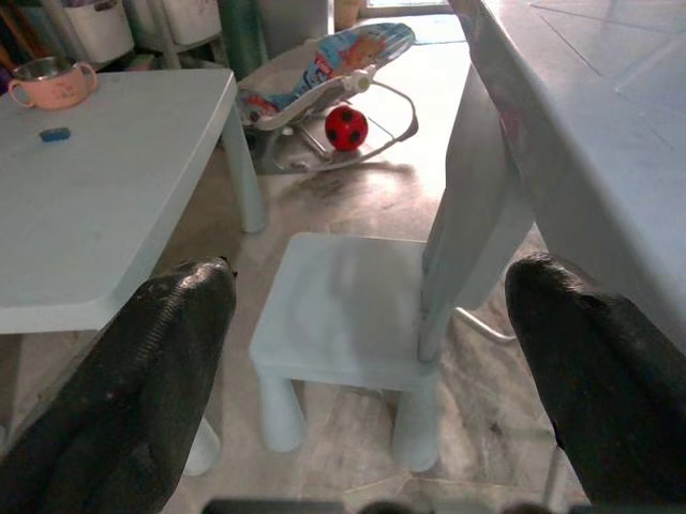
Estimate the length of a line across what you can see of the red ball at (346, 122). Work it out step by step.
True size ≈ 14.2 cm
Opposite edges: (346, 106), (346, 150)
Size in pixels = 150 - 106 = 44 px
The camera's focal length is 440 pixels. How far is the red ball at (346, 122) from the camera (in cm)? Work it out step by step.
Distance from the camera = focal length × true size / size in pixels = 440 × 14.2 / 44 = 142.0 cm
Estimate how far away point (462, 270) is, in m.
0.450
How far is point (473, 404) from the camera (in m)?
0.863
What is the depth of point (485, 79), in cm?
30.4
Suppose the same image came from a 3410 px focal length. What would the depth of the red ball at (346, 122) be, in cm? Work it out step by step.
Distance from the camera = focal length × true size / size in pixels = 3410 × 14.2 / 44 = 1100.5 cm
